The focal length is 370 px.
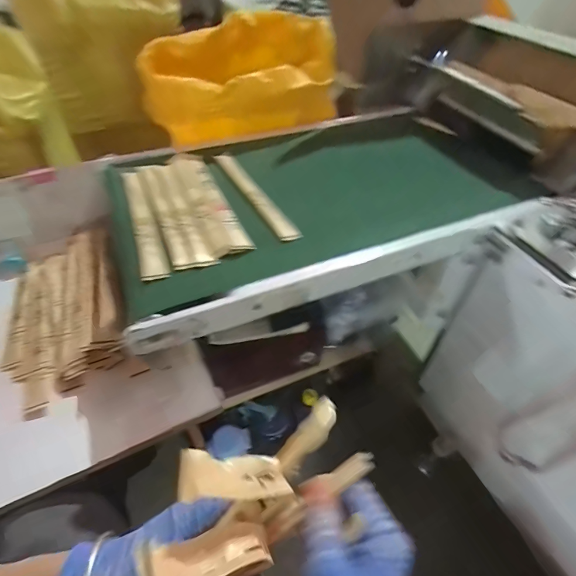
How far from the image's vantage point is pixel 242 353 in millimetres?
613

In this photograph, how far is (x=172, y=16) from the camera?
4.697 ft

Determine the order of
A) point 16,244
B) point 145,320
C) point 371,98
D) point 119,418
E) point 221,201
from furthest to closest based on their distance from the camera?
point 371,98, point 16,244, point 221,201, point 119,418, point 145,320

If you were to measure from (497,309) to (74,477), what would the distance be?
0.69 m

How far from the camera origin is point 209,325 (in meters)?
0.47

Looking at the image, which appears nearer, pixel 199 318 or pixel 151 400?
pixel 199 318

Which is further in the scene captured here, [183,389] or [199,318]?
[183,389]

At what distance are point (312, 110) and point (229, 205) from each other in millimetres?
418

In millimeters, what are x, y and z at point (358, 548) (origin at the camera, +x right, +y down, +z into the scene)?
(43, 160, 227)

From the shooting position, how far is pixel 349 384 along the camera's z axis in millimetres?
966

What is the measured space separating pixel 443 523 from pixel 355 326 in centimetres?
46.5

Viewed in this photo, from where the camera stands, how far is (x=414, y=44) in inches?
31.19

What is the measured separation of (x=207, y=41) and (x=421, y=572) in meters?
1.20

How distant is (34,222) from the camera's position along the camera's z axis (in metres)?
0.78

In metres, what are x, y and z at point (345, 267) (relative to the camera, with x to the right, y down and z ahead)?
(0.080, -0.029, 0.516)

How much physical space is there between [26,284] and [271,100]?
60.8 centimetres

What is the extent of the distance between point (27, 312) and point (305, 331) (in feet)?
1.59

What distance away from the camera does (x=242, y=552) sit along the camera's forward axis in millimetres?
231

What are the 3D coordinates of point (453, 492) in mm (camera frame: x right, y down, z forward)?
(361, 446, 804)

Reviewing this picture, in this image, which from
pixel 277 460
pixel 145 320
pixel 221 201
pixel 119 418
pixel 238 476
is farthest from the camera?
pixel 221 201

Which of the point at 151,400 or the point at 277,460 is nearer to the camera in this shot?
the point at 277,460

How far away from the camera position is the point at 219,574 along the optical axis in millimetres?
218

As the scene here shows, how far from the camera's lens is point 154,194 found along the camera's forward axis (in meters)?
0.63
